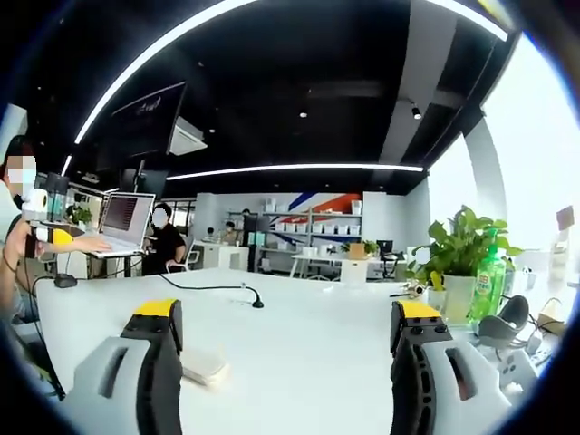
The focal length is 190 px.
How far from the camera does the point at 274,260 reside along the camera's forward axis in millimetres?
5307

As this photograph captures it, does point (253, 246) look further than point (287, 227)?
No

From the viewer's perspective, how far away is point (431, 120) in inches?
82.87

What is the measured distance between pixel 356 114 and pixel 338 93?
54.2 cm

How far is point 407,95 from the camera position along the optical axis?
1.69m

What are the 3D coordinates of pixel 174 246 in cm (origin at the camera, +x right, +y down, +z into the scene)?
(-131.6, 34.4, 193.1)

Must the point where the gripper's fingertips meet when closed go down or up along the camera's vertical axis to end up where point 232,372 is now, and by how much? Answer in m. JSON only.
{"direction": "down", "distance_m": 0.192}

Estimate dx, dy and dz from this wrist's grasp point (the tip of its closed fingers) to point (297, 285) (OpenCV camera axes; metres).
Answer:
(0.041, 0.299, 0.817)

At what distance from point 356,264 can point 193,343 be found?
108.76 inches

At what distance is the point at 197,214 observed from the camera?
5.50m

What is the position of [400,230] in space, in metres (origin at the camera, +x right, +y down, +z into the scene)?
(3.015, 0.381, 4.495)

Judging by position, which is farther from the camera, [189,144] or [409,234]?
[409,234]

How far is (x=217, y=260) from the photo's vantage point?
3.34m

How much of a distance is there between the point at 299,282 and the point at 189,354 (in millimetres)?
827

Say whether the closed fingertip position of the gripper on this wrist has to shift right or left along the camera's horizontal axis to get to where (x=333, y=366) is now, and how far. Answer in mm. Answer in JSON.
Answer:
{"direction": "right", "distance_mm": 69}

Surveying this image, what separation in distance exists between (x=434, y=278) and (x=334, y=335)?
38.7 cm

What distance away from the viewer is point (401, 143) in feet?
9.26

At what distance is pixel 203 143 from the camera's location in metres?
3.00

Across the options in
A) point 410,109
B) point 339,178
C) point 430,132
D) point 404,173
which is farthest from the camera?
point 339,178

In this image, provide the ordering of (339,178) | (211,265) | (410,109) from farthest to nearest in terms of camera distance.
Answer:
1. (339,178)
2. (211,265)
3. (410,109)

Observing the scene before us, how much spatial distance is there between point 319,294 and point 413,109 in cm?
257.5

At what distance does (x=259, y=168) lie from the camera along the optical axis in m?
4.17

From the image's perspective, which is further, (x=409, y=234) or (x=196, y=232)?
(x=196, y=232)

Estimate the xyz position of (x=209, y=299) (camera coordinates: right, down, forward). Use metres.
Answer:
(-0.265, 0.283, 0.569)

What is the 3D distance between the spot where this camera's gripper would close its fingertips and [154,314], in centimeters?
9.9

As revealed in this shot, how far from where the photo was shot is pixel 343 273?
2729mm

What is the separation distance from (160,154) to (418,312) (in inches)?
32.03
